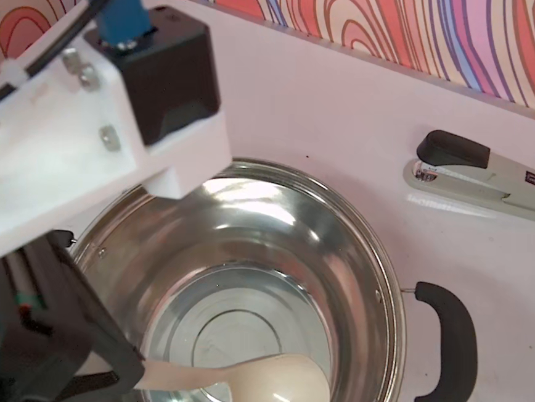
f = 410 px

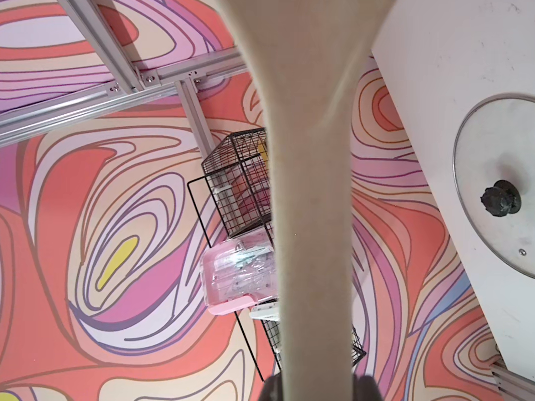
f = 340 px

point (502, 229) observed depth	462 mm.
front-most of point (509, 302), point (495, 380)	Point (509, 302).
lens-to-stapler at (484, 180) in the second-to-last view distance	443 mm.
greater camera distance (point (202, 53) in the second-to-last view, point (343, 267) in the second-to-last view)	Point (343, 267) in the second-to-last view.
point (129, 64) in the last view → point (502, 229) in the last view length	642 mm.
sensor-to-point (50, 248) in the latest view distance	638 mm.
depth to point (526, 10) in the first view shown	501 mm.
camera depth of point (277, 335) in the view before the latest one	396 mm.
